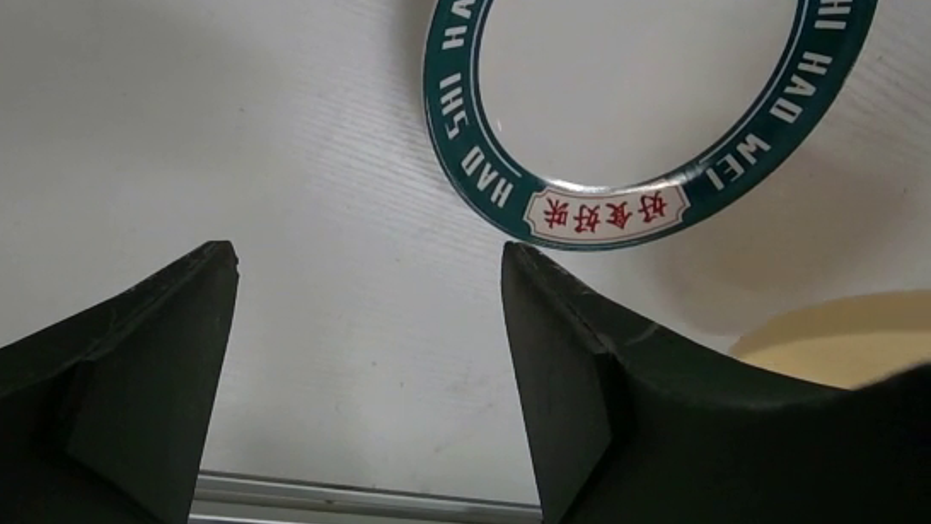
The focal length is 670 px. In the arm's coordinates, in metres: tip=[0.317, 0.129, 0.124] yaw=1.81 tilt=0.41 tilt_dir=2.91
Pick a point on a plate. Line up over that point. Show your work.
Plate: at (655, 5)
Going straight down, the gripper lands at: (315, 75)
Offset right in the image ≈ 0.129 m
Offset up in the image ≈ 0.019 m
Image right, in the arm's axes = (cos(yaw), sin(yaw)) = (cos(1.81), sin(1.81)) = (-0.237, 0.972)
Image up, in the arm's axes = (-sin(yaw), cos(yaw)) = (-0.972, -0.237)
Move = offset right · image right + offset up · image up = 0.129 · (-0.237, 0.972) + 0.019 · (-0.972, -0.237) = (-0.049, 0.121) m
New position = tip + move = (0.317, 0.129) + (-0.049, 0.121) = (0.268, 0.250) m
Distance to move = √((-0.049)² + 0.121²) = 0.131 m
Lined up before moving (within 0.02 m)? 0.131 ≥ 0.02, so no
